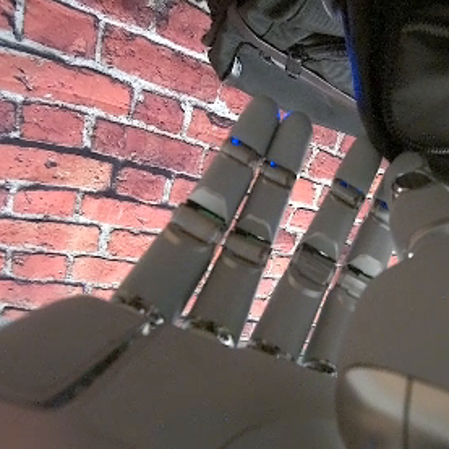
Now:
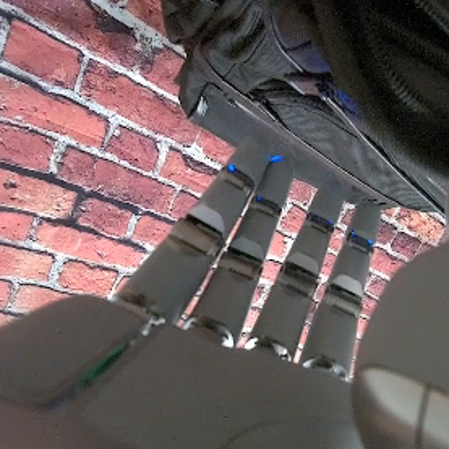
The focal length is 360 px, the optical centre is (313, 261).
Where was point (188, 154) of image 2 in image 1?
[212, 111]
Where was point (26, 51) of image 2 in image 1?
[44, 24]
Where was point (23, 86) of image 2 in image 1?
[47, 63]
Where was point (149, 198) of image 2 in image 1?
[181, 160]
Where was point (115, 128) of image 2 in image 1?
[139, 93]
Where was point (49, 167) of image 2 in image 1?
[83, 142]
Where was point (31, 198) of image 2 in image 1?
[72, 174]
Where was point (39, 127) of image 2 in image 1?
[68, 102]
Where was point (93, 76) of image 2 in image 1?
[111, 42]
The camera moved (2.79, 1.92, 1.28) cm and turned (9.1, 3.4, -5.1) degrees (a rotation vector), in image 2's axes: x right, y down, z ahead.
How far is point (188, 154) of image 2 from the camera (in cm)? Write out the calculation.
Same point in image 1: (212, 111)
Lens distortion: small, but non-square pixels can throw off triangulation
Depth ≈ 69.4 cm
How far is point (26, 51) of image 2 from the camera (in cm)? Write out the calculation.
Same point in image 1: (44, 24)
Lens distortion: small, but non-square pixels can throw off triangulation
Depth ≈ 50.9 cm
